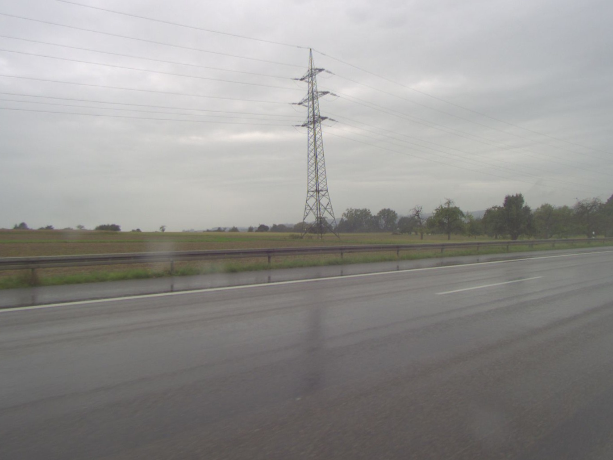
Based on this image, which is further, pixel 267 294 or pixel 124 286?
pixel 124 286

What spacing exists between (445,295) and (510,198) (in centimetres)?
6787

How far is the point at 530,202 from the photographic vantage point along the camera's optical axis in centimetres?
7072

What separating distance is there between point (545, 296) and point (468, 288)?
71.4 inches

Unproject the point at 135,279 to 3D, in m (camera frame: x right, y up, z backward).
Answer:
(-4.86, -1.36, -12.45)

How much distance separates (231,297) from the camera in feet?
30.6

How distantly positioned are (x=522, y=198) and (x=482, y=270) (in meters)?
61.3

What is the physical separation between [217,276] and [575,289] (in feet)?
30.9

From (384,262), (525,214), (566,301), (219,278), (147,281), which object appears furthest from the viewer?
(525,214)

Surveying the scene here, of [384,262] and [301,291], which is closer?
[301,291]

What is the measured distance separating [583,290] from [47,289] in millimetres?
12474

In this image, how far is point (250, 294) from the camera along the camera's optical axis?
31.6 feet

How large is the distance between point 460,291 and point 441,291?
0.40m

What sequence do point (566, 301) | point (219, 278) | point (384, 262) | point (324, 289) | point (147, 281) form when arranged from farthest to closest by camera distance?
1. point (384, 262)
2. point (219, 278)
3. point (147, 281)
4. point (324, 289)
5. point (566, 301)

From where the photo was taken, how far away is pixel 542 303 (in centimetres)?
884

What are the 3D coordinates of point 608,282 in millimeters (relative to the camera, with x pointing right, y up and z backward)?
(8024, -1357, -12018)

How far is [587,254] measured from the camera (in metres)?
24.5

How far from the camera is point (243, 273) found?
1421 cm

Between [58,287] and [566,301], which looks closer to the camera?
[566,301]

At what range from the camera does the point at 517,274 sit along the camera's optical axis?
1400cm

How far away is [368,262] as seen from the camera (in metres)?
18.8

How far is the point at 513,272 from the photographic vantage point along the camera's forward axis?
48.5ft

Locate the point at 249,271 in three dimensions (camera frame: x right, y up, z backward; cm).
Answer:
(-189, -132, -1470)
